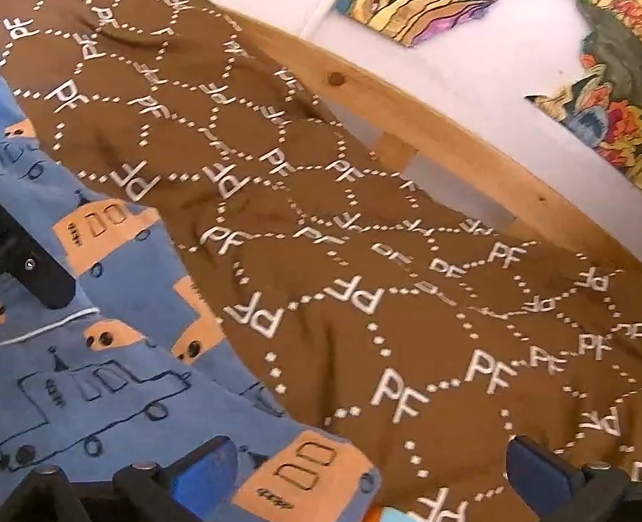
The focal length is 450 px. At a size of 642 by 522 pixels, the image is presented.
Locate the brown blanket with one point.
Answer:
(427, 279)

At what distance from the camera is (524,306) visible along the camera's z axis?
39.8 centimetres

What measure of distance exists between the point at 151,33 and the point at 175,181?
8.32 inches

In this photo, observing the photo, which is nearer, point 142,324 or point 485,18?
point 142,324

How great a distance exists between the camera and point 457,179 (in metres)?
0.521

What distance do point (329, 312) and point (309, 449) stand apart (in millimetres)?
94

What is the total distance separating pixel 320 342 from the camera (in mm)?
259

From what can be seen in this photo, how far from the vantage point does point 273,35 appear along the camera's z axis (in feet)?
1.759

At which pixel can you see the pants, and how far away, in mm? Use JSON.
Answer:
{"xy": [66, 399], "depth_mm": 166}

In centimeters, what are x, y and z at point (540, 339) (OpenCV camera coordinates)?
(18.2, 6.1, 33.7)

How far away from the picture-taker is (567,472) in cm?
8.1

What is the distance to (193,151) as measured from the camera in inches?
13.91

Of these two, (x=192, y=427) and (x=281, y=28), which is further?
(x=281, y=28)

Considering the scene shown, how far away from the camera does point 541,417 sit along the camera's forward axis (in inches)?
10.20

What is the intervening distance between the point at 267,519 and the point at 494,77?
0.577 meters

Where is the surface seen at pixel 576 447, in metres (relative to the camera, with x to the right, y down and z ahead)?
(0.161, 0.114, 0.232)

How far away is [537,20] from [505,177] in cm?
24.7

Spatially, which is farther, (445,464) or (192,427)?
(445,464)

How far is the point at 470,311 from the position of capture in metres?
0.322
